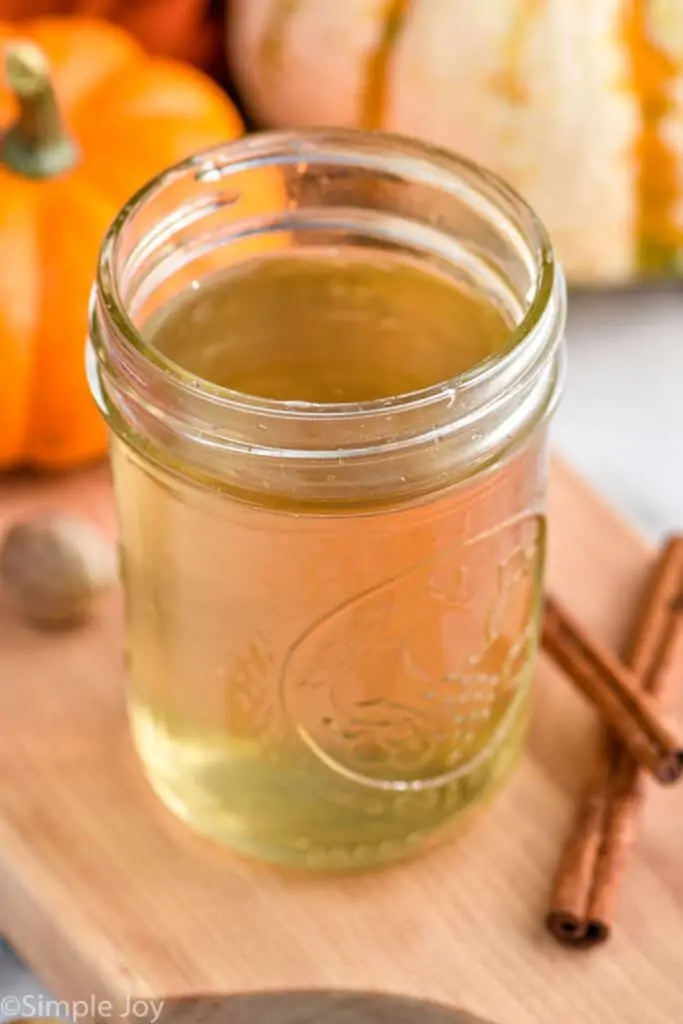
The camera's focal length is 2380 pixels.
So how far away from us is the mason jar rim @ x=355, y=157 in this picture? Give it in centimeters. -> ~37.9cm
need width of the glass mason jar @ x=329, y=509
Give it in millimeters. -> ~65mm
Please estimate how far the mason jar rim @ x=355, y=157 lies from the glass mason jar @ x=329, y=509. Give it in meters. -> ~0.069m
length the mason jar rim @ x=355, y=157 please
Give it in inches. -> ~2.7in
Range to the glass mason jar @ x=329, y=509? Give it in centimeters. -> ~33.9cm
